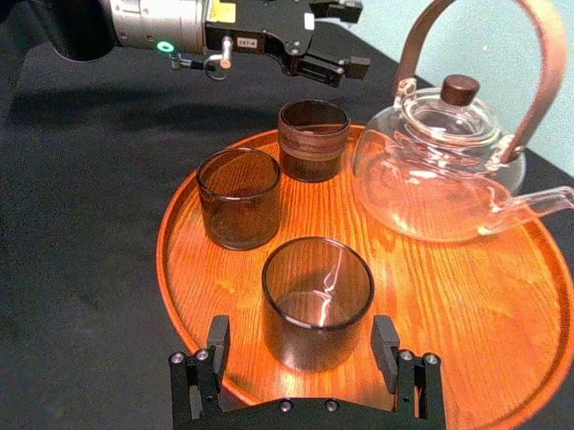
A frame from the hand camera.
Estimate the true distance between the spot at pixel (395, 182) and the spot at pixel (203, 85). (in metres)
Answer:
0.366 m
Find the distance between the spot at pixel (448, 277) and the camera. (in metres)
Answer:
0.284 m
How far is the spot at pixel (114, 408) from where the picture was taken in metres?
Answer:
0.208 m
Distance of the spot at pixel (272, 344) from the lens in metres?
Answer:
0.222 m
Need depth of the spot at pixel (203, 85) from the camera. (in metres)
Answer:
0.528 m
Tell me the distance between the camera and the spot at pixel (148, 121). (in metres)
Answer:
0.448 m
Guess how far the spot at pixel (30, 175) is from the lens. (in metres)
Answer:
0.362 m
